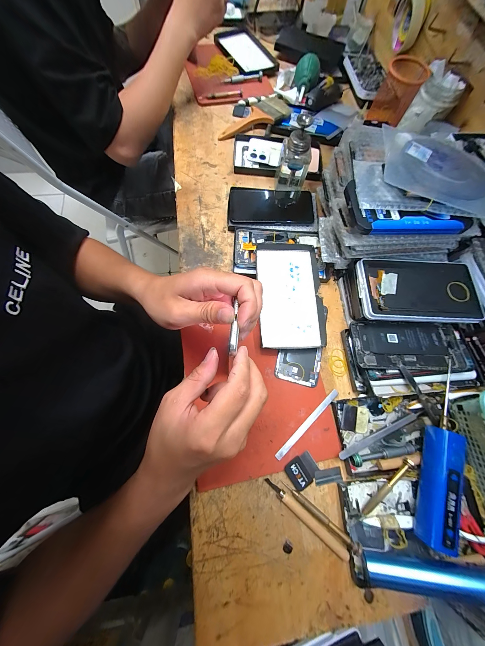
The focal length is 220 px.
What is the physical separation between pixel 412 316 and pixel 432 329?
54mm

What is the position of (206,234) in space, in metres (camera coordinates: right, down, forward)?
(-0.068, -0.168, 0.414)

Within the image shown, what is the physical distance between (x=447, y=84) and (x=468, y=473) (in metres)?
0.654

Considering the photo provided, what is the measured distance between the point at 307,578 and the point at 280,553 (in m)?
0.038

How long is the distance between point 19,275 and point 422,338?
519 millimetres

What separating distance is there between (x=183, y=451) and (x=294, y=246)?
0.349 meters

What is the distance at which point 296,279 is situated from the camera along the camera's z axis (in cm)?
37.9

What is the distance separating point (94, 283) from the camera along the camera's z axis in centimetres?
30.1

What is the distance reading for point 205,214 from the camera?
428 millimetres

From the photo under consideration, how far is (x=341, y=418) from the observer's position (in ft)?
1.042

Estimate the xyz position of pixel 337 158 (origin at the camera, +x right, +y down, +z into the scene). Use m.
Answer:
(0.157, -0.270, 0.358)

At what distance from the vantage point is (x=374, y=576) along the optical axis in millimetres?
250

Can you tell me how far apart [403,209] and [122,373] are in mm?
473

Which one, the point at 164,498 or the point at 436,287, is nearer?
the point at 164,498

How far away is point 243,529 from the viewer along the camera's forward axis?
276 mm

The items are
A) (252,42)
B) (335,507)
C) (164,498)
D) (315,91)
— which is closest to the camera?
(164,498)

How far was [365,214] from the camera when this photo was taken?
29.2 cm

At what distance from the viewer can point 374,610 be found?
0.840 ft

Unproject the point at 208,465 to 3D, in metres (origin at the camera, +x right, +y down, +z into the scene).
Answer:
(-0.029, 0.121, 0.186)

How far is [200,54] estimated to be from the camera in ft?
1.838

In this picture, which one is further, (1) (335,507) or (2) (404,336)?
(2) (404,336)

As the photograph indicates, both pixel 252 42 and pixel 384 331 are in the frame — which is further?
pixel 252 42

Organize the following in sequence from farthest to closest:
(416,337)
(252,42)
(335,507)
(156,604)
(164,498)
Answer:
1. (252,42)
2. (156,604)
3. (416,337)
4. (335,507)
5. (164,498)
